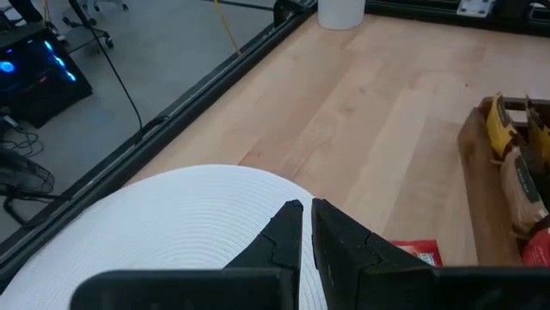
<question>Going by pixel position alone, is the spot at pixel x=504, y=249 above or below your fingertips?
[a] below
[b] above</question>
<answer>a</answer>
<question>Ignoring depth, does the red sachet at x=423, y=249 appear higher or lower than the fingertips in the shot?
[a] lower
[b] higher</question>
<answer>a</answer>
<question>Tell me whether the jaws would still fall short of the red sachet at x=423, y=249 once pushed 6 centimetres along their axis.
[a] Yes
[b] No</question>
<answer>a</answer>
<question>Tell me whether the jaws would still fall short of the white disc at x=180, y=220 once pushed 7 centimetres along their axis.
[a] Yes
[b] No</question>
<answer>a</answer>
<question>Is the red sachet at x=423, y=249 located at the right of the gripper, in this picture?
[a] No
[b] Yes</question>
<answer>b</answer>
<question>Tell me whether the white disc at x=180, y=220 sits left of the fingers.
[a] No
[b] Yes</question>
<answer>b</answer>
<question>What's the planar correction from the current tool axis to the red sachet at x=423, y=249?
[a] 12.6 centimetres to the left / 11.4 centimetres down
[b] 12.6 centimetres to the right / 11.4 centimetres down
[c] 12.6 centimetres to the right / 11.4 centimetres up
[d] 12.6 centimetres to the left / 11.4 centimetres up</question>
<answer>b</answer>
